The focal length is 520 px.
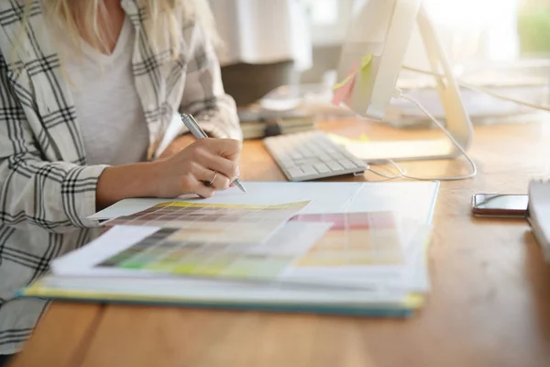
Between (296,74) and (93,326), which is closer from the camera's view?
(93,326)

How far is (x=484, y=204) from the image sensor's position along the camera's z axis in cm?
59

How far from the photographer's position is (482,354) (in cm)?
32

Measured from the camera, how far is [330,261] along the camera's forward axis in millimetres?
403

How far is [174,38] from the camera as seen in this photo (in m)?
0.99

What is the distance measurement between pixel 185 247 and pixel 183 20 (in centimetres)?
72

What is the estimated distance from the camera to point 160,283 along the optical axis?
395 mm

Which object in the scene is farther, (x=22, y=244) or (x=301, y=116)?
(x=301, y=116)

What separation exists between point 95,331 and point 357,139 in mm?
787

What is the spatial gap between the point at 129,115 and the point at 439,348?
78 cm

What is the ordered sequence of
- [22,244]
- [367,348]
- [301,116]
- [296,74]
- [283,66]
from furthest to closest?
[296,74] → [283,66] → [301,116] → [22,244] → [367,348]

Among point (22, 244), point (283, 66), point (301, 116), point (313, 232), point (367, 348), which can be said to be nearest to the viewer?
point (367, 348)

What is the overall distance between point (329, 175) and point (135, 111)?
1.41 ft

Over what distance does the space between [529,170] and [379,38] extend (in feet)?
1.02

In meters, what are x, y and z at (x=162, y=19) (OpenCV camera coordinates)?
(-0.21, -0.31, 0.98)

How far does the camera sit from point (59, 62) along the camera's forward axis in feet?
2.80

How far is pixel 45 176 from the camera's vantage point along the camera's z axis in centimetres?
69

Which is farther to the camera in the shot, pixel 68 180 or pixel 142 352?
pixel 68 180

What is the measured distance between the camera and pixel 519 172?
2.49 feet

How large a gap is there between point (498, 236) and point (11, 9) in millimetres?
769

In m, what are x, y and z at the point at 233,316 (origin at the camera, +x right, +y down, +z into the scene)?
(-0.03, 0.09, 0.37)

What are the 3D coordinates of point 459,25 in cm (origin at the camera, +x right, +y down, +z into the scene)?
(52, -45, 148)

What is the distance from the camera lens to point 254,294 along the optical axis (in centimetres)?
37
